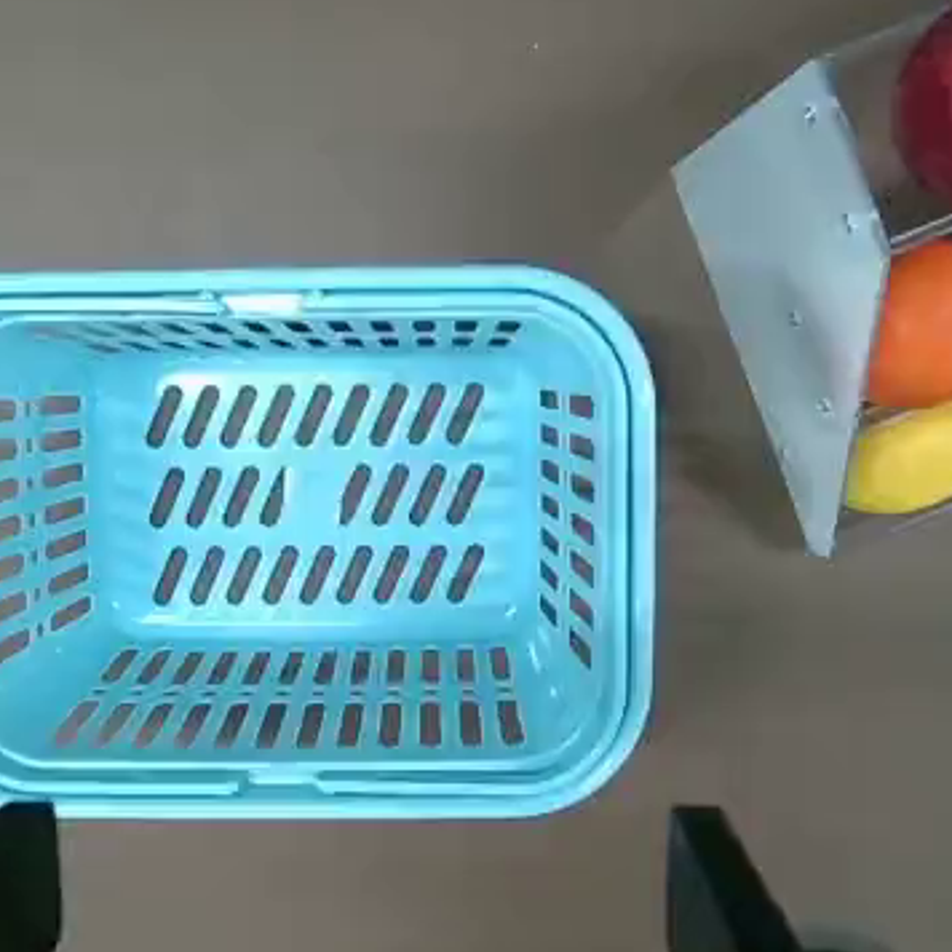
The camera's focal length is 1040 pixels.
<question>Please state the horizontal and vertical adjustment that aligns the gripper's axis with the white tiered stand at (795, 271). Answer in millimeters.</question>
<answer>right by 168 mm, up by 106 mm</answer>
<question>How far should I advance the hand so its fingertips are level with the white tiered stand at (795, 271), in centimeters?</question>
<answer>~32.4 cm</answer>
